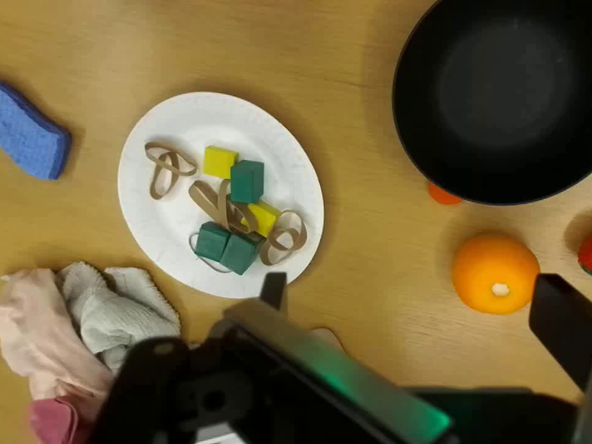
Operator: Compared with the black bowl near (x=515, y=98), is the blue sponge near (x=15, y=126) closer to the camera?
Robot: no
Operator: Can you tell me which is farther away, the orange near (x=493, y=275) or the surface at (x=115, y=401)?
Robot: The orange near (x=493, y=275) is further.
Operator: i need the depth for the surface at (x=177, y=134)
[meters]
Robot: Its depth is about 0.49 m.
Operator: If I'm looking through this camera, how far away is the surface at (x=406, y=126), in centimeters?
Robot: 38 cm, roughly.
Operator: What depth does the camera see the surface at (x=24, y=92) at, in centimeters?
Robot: 53 cm.
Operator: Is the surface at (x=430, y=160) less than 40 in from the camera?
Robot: yes
